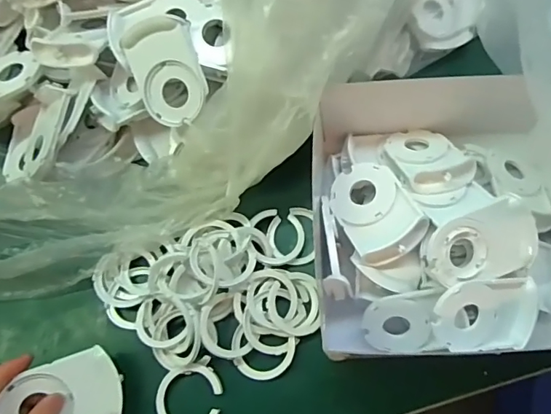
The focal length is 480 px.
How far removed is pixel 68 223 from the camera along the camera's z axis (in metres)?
0.431

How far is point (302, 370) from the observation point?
0.392 metres

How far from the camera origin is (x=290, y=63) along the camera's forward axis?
359mm

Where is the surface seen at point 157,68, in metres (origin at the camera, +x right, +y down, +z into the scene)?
(-0.092, -0.112, 0.401)

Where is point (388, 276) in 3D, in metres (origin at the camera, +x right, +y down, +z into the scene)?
(0.088, 0.053, 0.359)

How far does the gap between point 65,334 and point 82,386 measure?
0.190ft

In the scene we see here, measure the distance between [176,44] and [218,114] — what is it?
0.066 metres

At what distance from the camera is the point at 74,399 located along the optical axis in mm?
386

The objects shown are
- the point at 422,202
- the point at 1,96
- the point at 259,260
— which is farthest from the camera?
the point at 1,96

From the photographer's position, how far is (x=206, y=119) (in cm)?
39.6

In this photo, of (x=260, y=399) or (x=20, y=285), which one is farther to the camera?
(x=20, y=285)

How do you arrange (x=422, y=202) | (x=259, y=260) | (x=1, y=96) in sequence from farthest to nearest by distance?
(x=1, y=96), (x=259, y=260), (x=422, y=202)

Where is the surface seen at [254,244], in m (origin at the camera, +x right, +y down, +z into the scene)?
(-0.015, 0.032, 0.416)

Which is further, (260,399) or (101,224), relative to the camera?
(101,224)

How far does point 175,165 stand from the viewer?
419 millimetres

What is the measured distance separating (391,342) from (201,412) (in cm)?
15.5

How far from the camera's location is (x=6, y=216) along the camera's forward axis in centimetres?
44.7

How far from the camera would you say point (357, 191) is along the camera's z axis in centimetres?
40.2

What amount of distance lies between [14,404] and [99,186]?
174 millimetres

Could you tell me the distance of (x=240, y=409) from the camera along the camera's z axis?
38.5 centimetres

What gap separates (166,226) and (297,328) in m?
0.137

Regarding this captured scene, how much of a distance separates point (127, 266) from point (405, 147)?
262 mm

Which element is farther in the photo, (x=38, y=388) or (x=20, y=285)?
(x=20, y=285)
